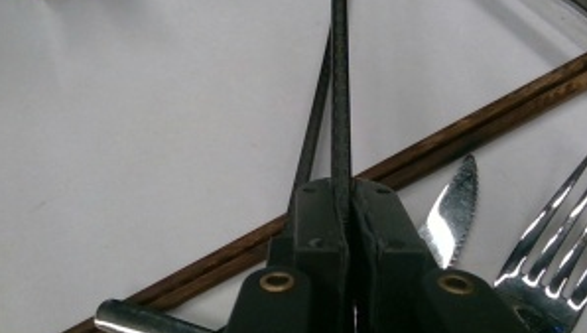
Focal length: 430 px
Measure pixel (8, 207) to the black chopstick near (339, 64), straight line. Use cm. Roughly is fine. 15
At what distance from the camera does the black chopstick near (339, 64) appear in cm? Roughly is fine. 13
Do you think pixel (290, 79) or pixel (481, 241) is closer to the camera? pixel (481, 241)
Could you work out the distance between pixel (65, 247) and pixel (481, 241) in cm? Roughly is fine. 15
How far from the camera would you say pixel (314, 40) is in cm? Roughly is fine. 19
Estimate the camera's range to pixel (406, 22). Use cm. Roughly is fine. 19
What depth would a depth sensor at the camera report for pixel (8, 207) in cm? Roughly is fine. 17
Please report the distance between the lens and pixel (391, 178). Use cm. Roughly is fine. 15
